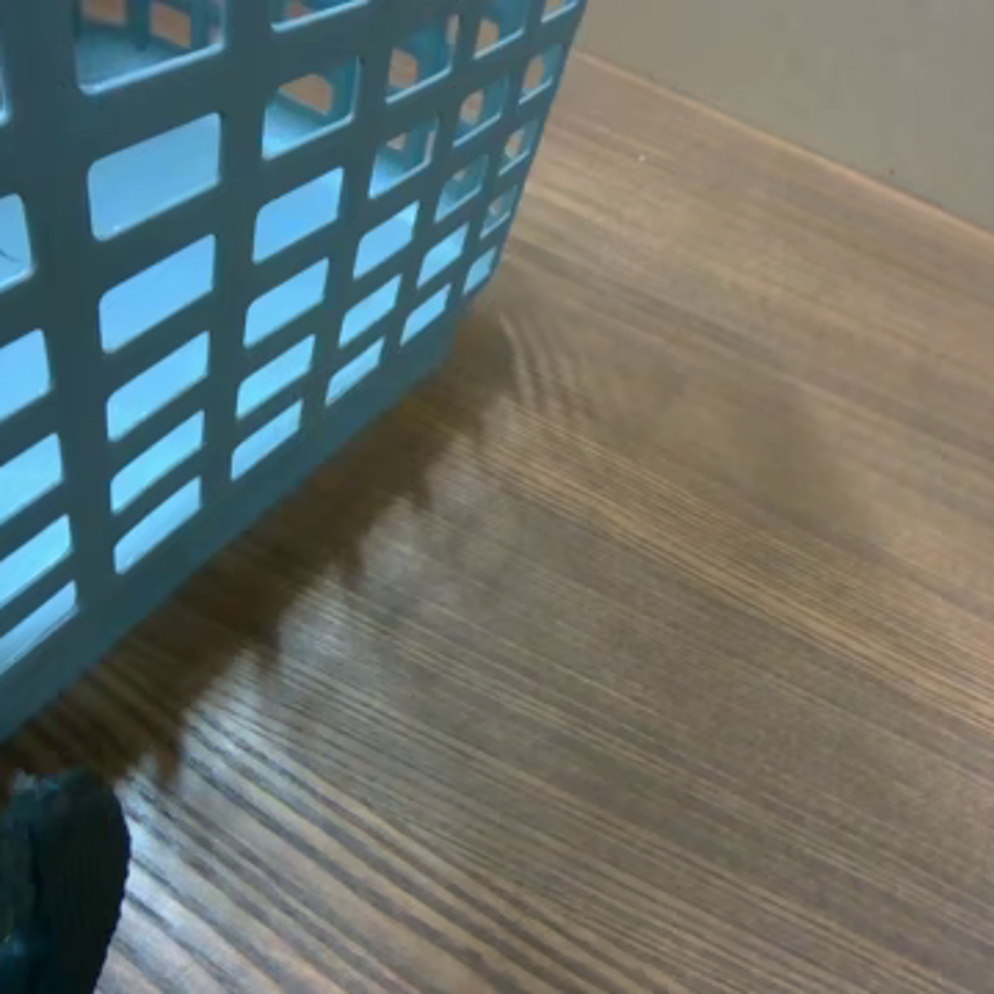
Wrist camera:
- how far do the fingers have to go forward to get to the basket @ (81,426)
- about 0.073 m
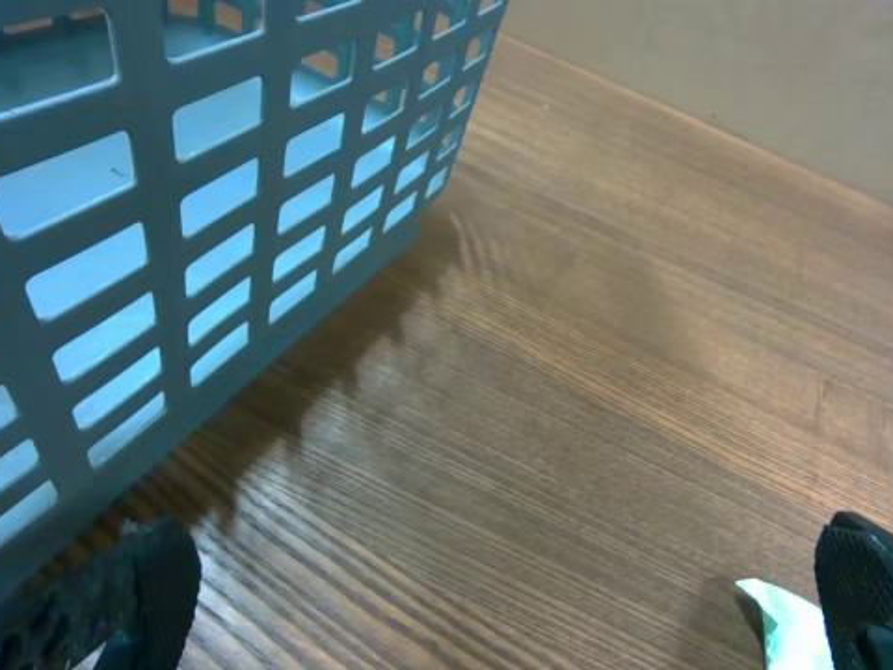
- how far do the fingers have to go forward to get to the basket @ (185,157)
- about 0.066 m
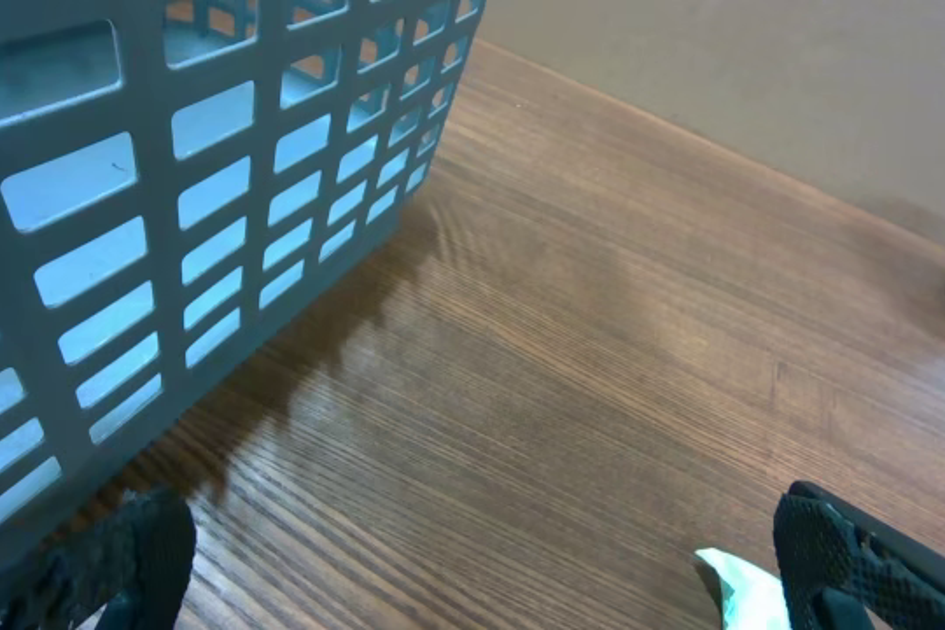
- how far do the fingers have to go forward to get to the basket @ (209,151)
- about 0.074 m
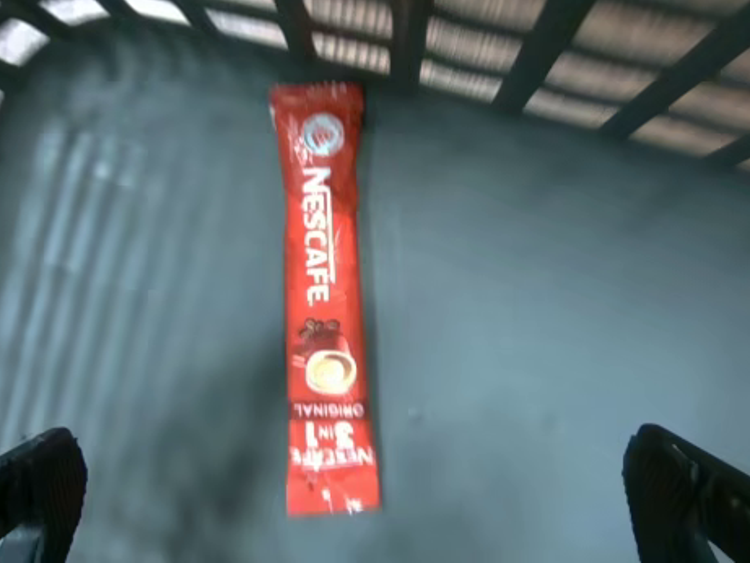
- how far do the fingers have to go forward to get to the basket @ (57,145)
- about 0.135 m
